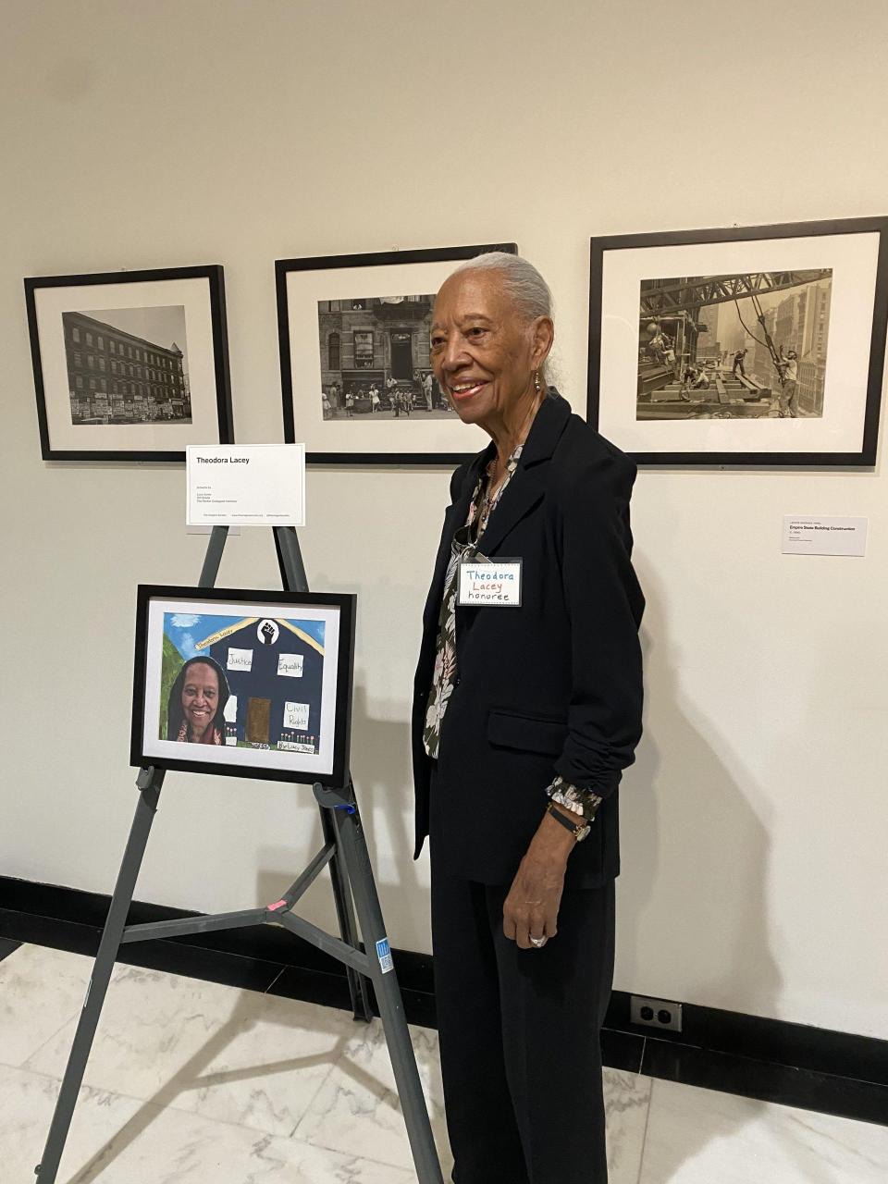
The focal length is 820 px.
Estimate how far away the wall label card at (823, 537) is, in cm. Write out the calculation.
Edge pixels: (781, 536), (866, 538)
Real span ≈ 17.5 cm
Span in pixels = √((866 - 781)² + (538 - 536)²) = 85 px
Distance from the camera = focal length × real span / span in pixels = 820 × 17.5 / 85 = 168.8 cm
